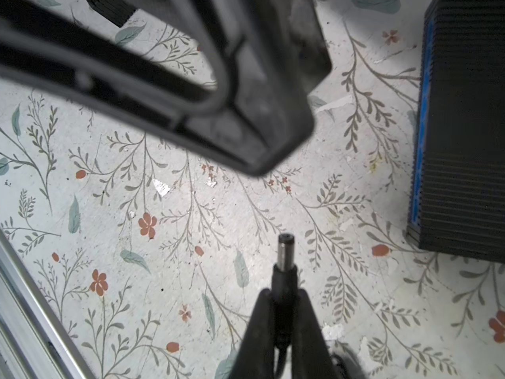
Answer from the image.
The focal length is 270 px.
What lateral correction lines the TCP up with the metal rail at (x=0, y=269)?
a) right 10.1 inches b) left 10.1 inches
-> b)
Tool frame: the black barrel plug at (x=285, y=261)'s up/down offset from the tool axis in inches?
-> up 0.7 inches
Depth of the black barrel plug at (x=285, y=261) from the viewer?
a) 3.4 inches b) 1.6 inches
-> a)
how far till the fingertips are even with the metal rail at (x=0, y=269)
a) 9.3 inches b) 40.7 inches c) 19.5 inches d) 4.5 inches
-> d)
